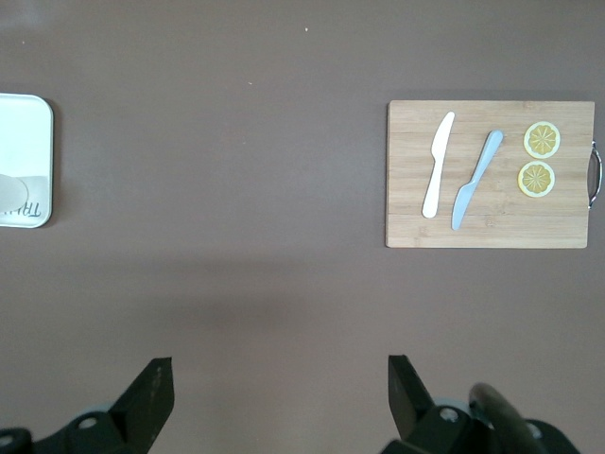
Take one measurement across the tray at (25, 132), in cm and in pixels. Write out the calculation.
Physical size ≈ 22.1 cm
Edges: (26, 95), (26, 228)
Apparent size = 228 − 95 = 133 px
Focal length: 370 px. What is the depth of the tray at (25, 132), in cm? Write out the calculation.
Depth = focal length × physical size ÷ apparent size = 370 × 22.1 ÷ 133 = 61.5 cm
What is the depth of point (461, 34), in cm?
59.3
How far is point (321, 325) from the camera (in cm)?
62.4
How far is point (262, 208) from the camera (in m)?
0.61
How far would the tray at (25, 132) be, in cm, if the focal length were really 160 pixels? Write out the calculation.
Depth = focal length × physical size ÷ apparent size = 160 × 22.1 ÷ 133 = 26.6 cm
